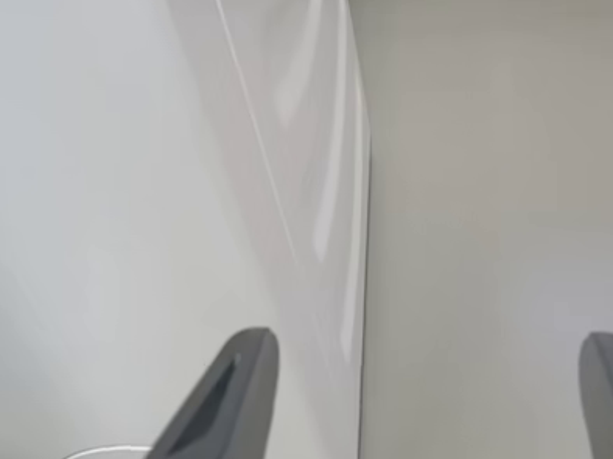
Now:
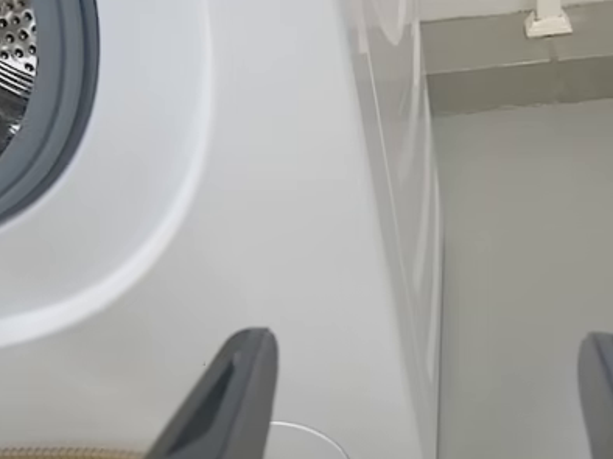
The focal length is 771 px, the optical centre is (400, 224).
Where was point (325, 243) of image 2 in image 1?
[160, 231]
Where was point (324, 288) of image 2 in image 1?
[170, 289]
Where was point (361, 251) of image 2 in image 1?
[216, 240]
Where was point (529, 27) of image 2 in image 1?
out of view
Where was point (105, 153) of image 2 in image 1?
out of view
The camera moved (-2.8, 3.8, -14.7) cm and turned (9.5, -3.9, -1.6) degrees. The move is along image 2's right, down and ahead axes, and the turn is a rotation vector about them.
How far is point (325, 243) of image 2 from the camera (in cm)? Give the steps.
Match in image 1: (160, 231)
Lens distortion: small
With the camera's turn undone = (160, 231) rotated by (-9.5, 3.9, 1.6) degrees = (212, 353)
Parallax in x = 212 - 325 = -113 px
Pixels from centre = 212 - 400 = -188 px
Depth = (focal length * move right - pixels from centre * move ahead) / parallax = (771 * (-2.8) - (-188) * (-14.7)) / (-113) = (-2158.8 - 2763.6) / (-113) = -4922.4 / (-113) = 43.6 cm
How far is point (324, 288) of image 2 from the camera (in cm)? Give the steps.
Match in image 1: (170, 289)
Lens distortion: small
With the camera's turn undone = (170, 289) rotated by (-9.5, 3.9, 1.6) degrees = (217, 413)
Parallax in y = 413 - 288 = 125 px
Pixels from centre = 413 - 224 = 189 px
Depth = (focal length * move down - pixels from centre * move ahead) / parallax = (771 * 3.8 - 189 * (-14.7)) / 125 = (2929.8 - (-2778.3)) / 125 = 5708.1 / 125 = 45.7 cm
